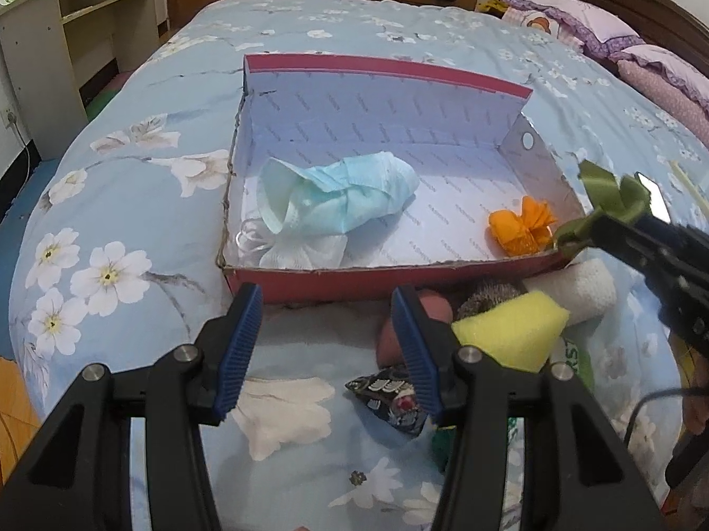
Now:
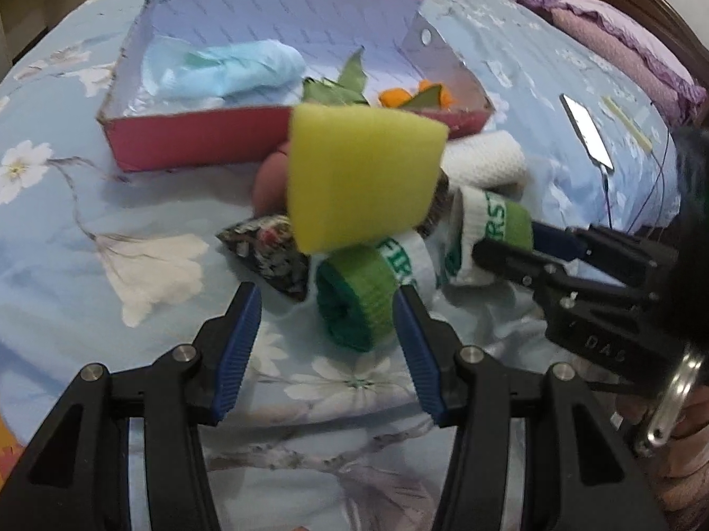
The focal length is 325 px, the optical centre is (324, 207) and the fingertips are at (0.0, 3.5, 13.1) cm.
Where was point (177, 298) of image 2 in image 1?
[306, 439]
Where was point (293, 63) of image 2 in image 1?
[408, 183]
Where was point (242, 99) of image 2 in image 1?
[363, 232]
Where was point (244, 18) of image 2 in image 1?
[350, 117]
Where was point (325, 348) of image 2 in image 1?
[431, 475]
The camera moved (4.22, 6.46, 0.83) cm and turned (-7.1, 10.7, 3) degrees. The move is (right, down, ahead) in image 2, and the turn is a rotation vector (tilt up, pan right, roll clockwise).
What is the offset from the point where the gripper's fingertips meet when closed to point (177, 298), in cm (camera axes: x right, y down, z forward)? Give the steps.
In image 1: (306, 439)
Lens distortion: too large to triangulate
Estimated depth ~ 15.0 cm
Right of the camera ~ -7.5 cm
Down from the camera ~ 4.6 cm
From the fingertips = (right, down, depth) - fingertips = (-7.5, 4.6, 15.0) - (0.0, 3.5, 13.1) = (-7.5, 1.1, 1.9) cm
Is that point where the fingertips would close? no
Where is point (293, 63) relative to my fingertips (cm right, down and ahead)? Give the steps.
In image 1: (408, 183)
Lens distortion: too large to triangulate
Estimated depth ~ 24.6 cm
Right of the camera ~ -2.5 cm
Down from the camera ~ -11.8 cm
From the fingertips = (right, down, depth) - fingertips = (-2.5, -11.8, 24.6) - (0.0, 3.5, 13.1) = (-2.5, -15.3, 11.5) cm
Is that point where the fingertips would close? no
